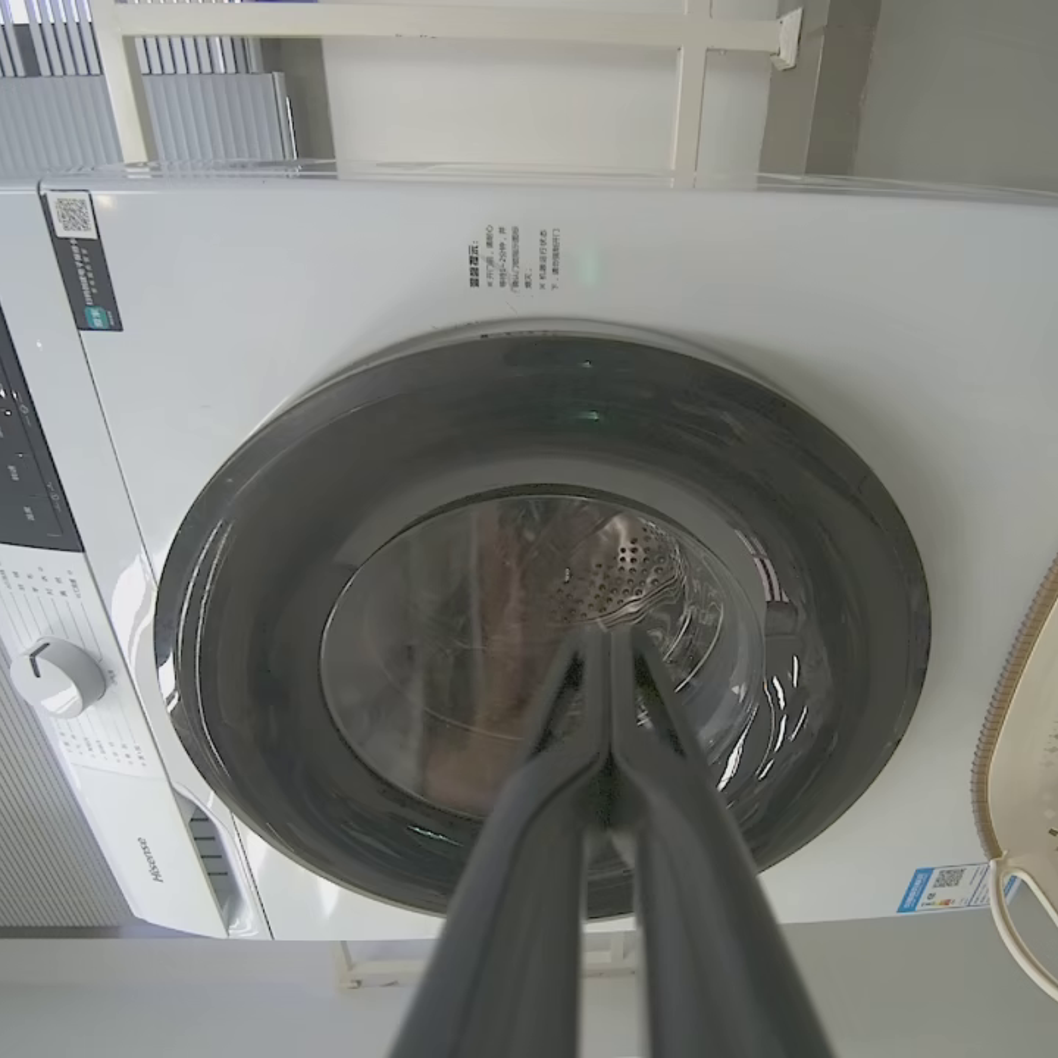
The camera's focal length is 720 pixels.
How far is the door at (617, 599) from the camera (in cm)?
40.1
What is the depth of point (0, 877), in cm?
178.1
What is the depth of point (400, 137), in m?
1.089
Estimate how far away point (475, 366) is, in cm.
33.0
